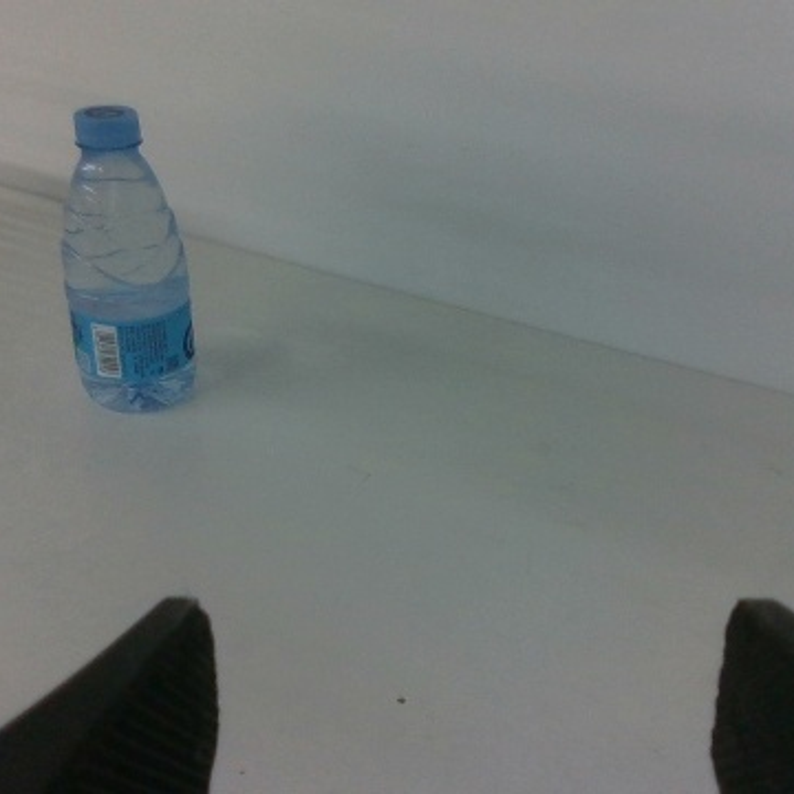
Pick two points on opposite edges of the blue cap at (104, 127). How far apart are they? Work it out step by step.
True size ≈ 3.0 cm
Edges: (76, 127), (137, 127)
Size in the image = 137 - 76 = 61 px
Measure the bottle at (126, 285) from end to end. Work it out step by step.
True size ≈ 16.5 cm
Edges: (109, 107), (139, 410)
Size in the image = sqrt((139 - 109)^2 + (410 - 107)^2) = 304 px
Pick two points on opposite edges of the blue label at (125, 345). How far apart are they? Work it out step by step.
True size ≈ 6.3 cm
Edges: (75, 349), (192, 342)
Size in the image = sqrt((192 - 75)^2 + (349 - 342)^2) = 117 px
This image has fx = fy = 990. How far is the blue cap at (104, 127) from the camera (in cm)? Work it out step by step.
Distance = focal length * true size / size in the image = 990 * 3.0 / 61 = 48.7 cm
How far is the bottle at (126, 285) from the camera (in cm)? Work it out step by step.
Distance = focal length * true size / size in the image = 990 * 16.5 / 304 = 53.7 cm
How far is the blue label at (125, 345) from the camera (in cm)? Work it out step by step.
Distance = focal length * true size / size in the image = 990 * 6.3 / 117 = 53.3 cm
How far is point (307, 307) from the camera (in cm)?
69.9
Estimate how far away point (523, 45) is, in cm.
59.7
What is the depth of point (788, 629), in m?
0.104
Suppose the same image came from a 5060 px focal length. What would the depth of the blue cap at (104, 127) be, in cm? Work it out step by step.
Distance = focal length * true size / size in the image = 5060 * 3.0 / 61 = 248.9 cm
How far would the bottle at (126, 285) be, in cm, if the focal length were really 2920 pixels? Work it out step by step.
Distance = focal length * true size / size in the image = 2920 * 16.5 / 304 = 158.5 cm
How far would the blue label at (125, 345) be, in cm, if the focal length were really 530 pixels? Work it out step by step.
Distance = focal length * true size / size in the image = 530 * 6.3 / 117 = 28.5 cm
